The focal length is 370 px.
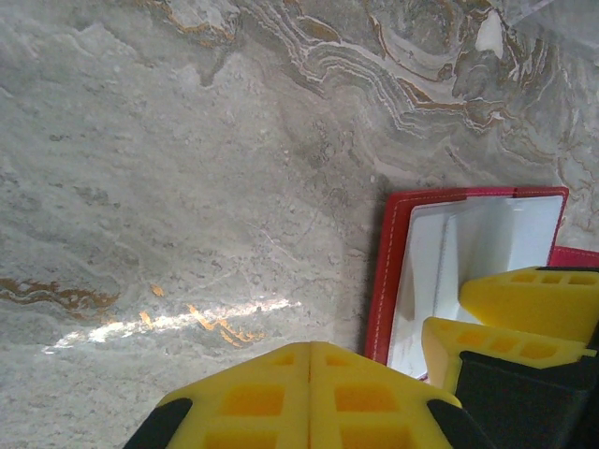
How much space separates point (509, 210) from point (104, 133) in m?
0.20

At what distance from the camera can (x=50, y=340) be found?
0.10 meters

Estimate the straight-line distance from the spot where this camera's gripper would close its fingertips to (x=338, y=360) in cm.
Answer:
1.6

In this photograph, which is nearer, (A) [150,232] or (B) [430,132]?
(A) [150,232]

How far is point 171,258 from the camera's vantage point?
111 millimetres

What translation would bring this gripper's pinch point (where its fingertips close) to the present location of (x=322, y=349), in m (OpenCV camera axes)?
(0.003, -0.007, -0.010)

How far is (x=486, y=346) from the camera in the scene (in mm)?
135

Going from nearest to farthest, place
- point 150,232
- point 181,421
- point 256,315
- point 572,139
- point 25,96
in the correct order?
1. point 181,421
2. point 25,96
3. point 150,232
4. point 256,315
5. point 572,139

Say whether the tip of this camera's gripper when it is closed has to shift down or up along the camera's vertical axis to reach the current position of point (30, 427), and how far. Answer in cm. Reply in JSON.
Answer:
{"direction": "down", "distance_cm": 2.1}

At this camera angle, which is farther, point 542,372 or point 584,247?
point 584,247

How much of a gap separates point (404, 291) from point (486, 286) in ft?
0.16

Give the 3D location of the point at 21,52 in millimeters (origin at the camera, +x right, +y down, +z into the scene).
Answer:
(-63, -38, 81)

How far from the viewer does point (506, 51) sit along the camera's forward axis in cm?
17.2

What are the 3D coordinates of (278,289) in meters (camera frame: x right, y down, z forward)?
(-0.009, 0.024, 0.135)

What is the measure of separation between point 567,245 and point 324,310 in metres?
0.22

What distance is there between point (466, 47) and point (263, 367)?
0.15 meters

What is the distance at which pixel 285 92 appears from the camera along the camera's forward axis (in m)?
0.12

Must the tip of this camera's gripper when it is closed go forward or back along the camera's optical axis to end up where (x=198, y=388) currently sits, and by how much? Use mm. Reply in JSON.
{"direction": "back", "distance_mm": 27}

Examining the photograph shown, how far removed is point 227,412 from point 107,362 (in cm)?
6.4

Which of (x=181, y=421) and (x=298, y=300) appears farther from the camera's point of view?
(x=298, y=300)

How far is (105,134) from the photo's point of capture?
0.306ft

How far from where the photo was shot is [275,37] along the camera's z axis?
0.364ft

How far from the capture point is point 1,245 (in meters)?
0.09

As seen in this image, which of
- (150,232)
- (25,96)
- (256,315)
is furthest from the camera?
(256,315)

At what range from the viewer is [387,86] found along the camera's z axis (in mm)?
139

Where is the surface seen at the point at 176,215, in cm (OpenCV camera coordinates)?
(-3.8, -0.3, 10.8)

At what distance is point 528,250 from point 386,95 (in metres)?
0.15
